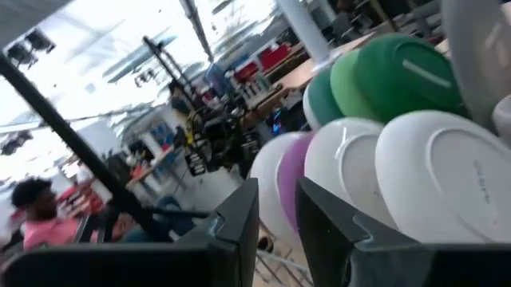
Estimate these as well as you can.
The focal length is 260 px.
Going 6 centimeters along the direction the fingers point: short of the white plate near x=442, y=160 still? Format: JSON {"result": true}
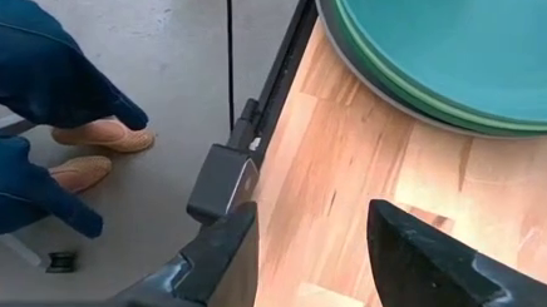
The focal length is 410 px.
Going 44 centimeters along the direction the fingers point: short of the teal plate near x=517, y=21 still? Format: JSON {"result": false}
